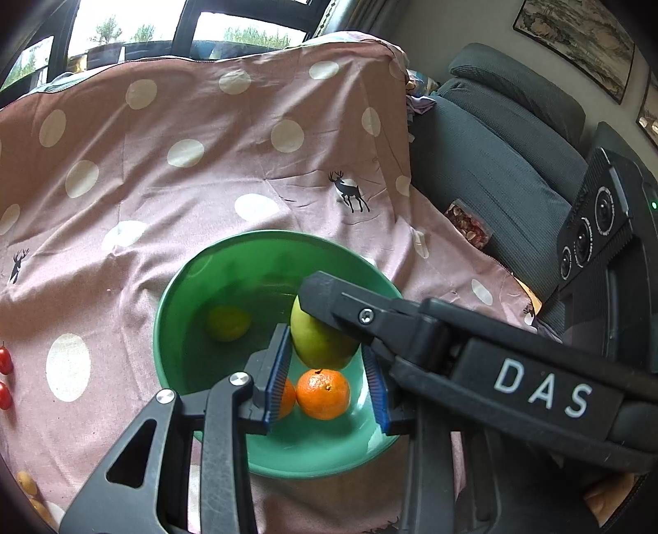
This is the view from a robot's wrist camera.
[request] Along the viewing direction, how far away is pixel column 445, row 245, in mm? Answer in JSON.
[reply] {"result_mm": 527}
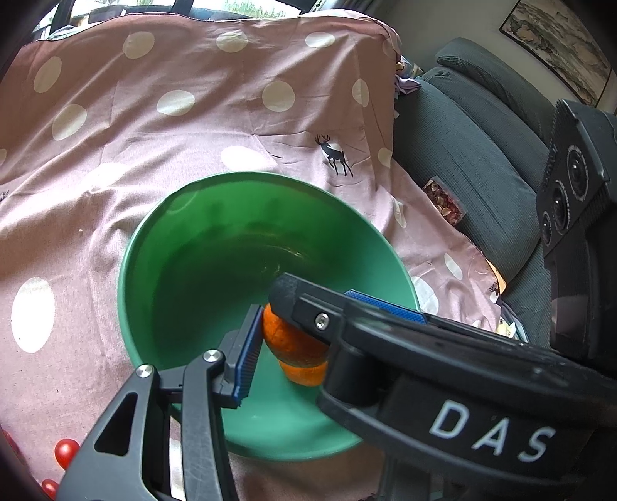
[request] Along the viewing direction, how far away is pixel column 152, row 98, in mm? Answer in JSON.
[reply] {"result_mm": 263}
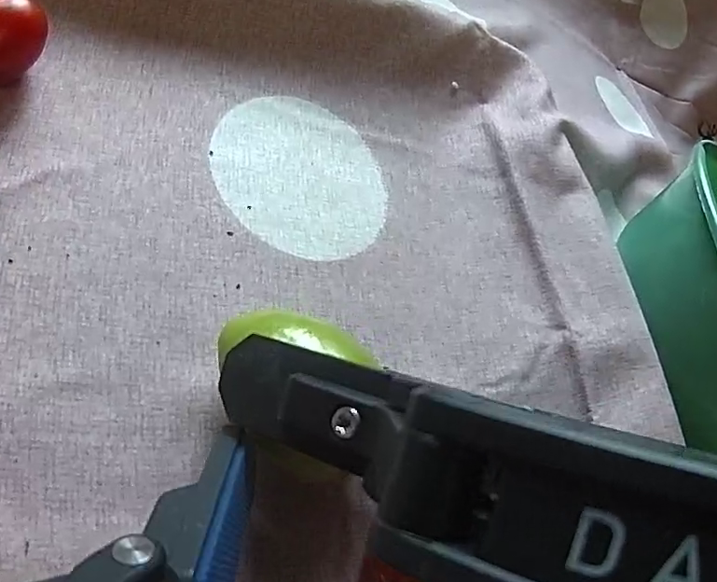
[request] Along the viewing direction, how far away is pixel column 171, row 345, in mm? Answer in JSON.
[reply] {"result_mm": 137}
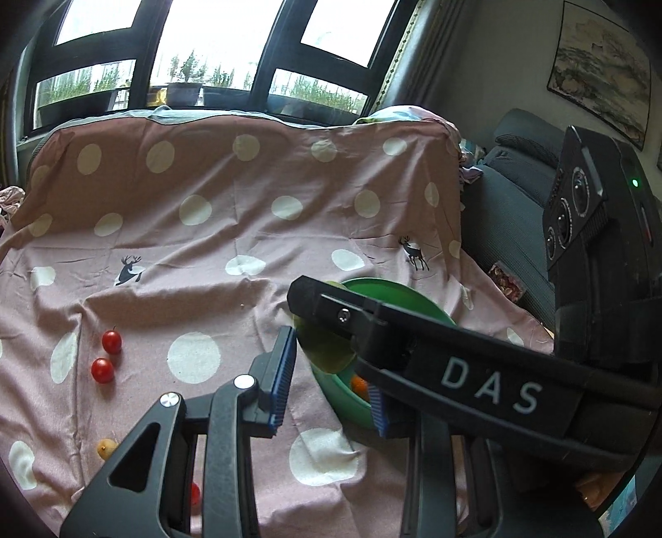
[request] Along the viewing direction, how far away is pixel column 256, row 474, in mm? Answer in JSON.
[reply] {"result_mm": 173}
